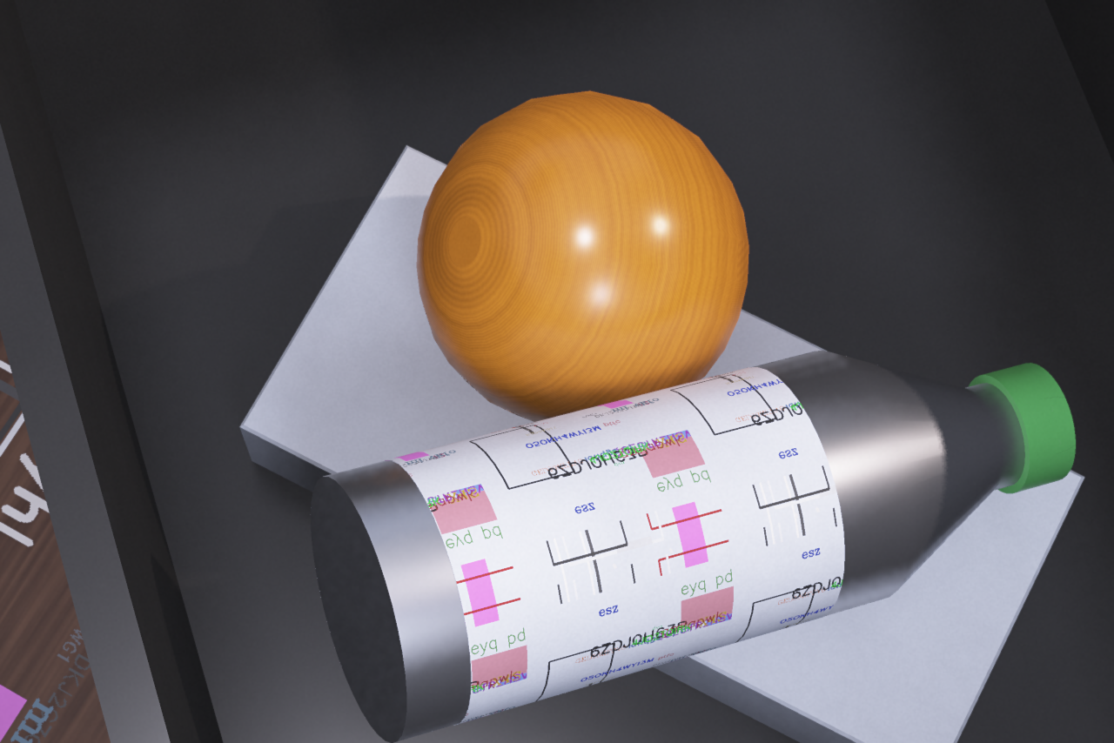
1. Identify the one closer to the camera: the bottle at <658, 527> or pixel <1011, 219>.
bottle at <658, 527>
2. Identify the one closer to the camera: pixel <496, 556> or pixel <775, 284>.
pixel <496, 556>
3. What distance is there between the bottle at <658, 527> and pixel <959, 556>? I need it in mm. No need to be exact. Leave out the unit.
113
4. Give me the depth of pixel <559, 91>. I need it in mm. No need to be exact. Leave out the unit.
746
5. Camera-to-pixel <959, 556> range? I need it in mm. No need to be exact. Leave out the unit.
670
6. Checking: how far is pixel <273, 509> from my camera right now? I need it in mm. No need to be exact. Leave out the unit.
706
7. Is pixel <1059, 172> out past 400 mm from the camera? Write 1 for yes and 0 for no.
1
